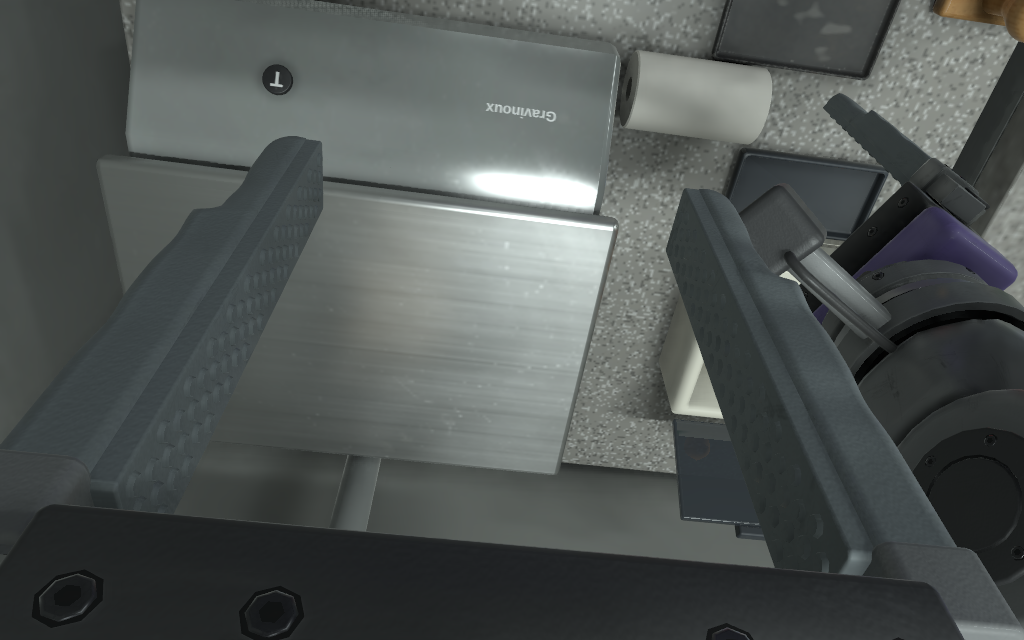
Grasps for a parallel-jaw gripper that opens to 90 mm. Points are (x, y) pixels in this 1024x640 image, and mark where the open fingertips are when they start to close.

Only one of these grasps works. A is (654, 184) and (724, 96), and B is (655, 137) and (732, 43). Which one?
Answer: B

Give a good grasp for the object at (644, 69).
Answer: [[678, 141], [706, 39]]

